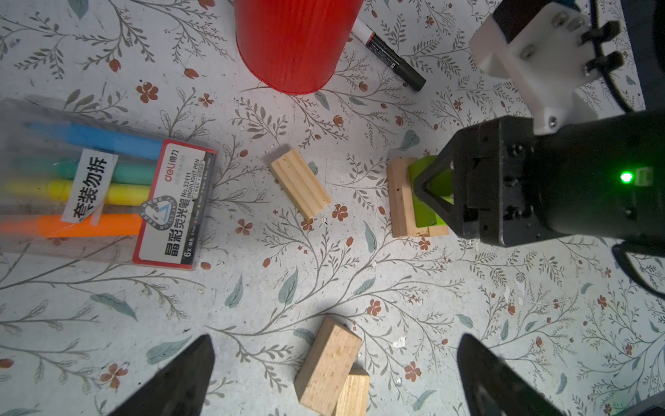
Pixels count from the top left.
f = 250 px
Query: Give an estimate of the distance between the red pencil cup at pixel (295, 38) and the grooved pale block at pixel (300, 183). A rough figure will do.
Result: 11 cm
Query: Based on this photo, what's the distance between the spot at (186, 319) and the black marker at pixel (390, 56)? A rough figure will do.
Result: Around 32 cm.
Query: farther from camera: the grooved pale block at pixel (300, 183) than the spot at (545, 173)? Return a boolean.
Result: True
